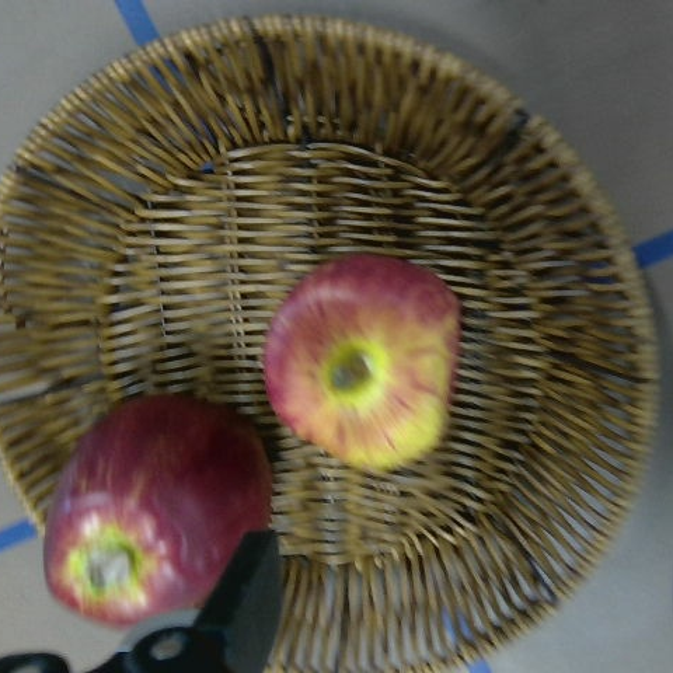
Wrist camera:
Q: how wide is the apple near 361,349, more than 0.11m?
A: no
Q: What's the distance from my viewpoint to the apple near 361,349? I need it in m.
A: 0.218m
